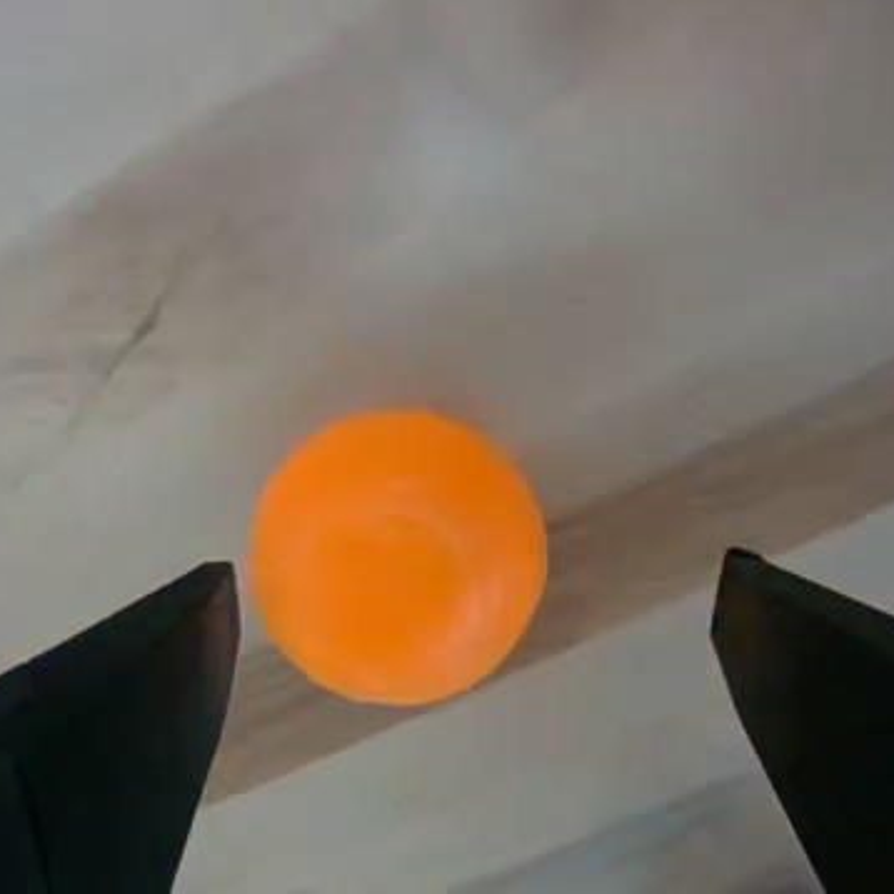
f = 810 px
What distance is the orange toy fruit from the robot's fingertips in m? Roughly is fine. Leave out the unit.
0.02
